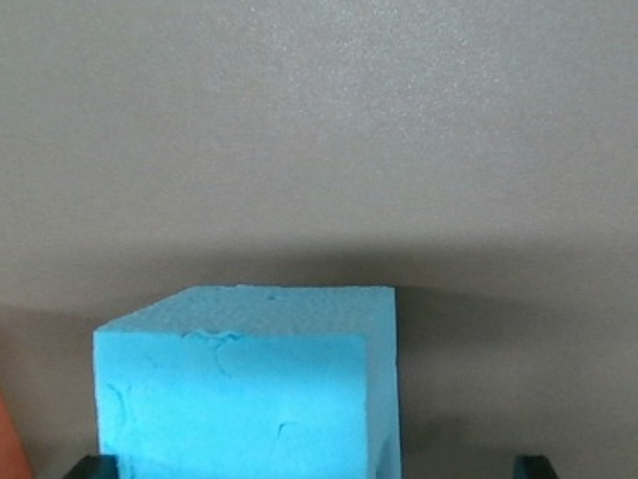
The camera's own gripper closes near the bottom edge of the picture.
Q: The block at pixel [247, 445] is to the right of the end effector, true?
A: No.
